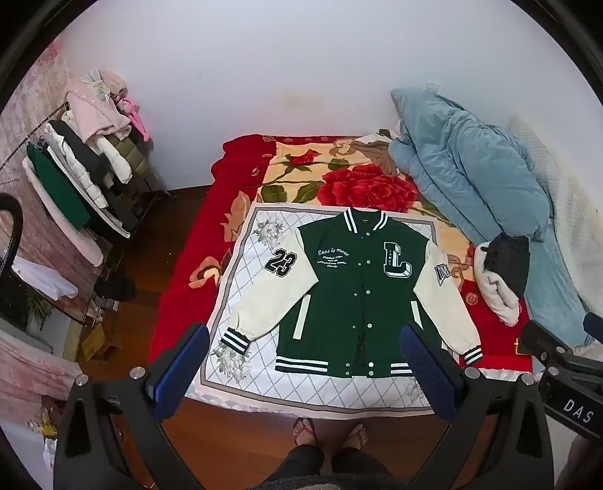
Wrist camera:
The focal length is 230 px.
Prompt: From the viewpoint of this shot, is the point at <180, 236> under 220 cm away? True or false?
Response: True.

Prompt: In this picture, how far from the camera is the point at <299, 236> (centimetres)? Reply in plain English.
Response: The range from the camera to the point at <299, 236> is 85.0 cm.

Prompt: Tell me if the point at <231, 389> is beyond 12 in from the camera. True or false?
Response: True.

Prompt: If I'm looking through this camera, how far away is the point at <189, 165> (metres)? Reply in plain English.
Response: Seen from the camera, the point at <189, 165> lies at a depth of 1.498 m.

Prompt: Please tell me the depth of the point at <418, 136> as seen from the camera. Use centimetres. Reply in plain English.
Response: Relative to the camera, the point at <418, 136> sits at a depth of 86.5 cm.

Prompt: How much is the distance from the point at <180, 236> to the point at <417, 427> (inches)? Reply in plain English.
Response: The Euclidean distance from the point at <180, 236> to the point at <417, 427> measures 72.6 in.

